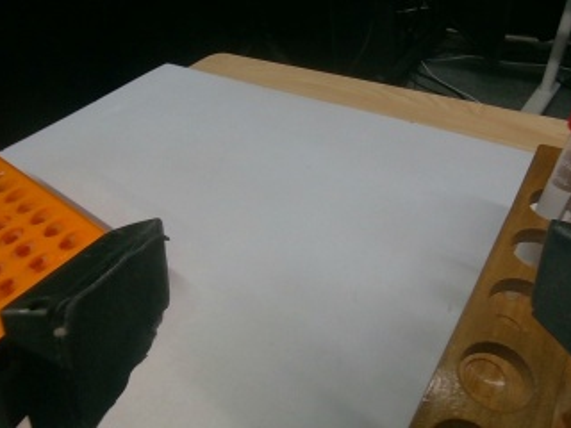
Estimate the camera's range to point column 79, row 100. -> 114 centimetres.
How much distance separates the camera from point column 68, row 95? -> 111 centimetres.
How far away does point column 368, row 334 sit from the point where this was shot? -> 23 centimetres.
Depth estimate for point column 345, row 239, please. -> 29 centimetres.
